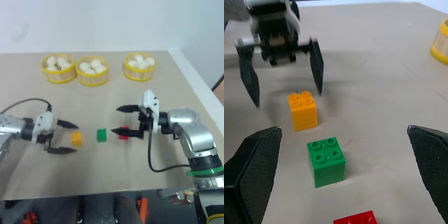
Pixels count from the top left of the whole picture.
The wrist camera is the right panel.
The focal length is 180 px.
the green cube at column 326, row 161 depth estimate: 6.6 inches
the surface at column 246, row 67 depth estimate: 8.5 inches
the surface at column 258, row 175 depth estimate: 2.7 inches
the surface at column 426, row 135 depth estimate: 3.4 inches
